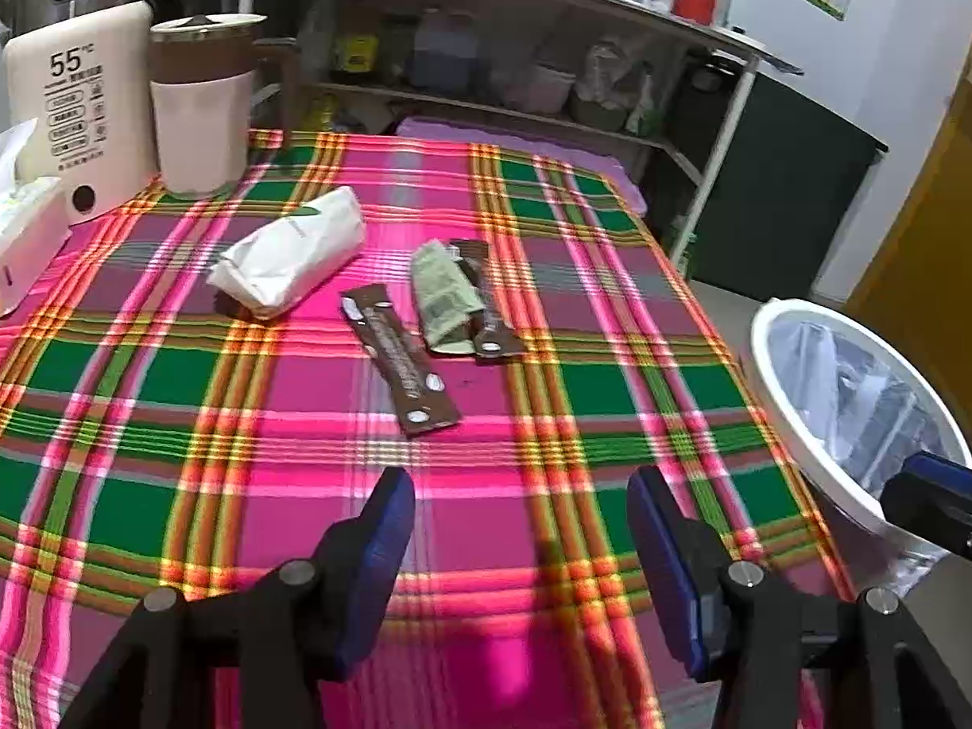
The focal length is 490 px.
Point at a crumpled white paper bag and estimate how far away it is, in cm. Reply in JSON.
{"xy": [292, 261], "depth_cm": 22.4}
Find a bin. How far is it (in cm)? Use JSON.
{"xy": [779, 344], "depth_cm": 36.9}
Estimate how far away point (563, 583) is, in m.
0.167
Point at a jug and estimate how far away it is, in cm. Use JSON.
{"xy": [203, 114], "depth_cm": 26.1}
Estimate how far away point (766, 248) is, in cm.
137.0
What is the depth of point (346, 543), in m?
0.087
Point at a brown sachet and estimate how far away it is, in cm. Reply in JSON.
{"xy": [401, 372], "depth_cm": 21.5}
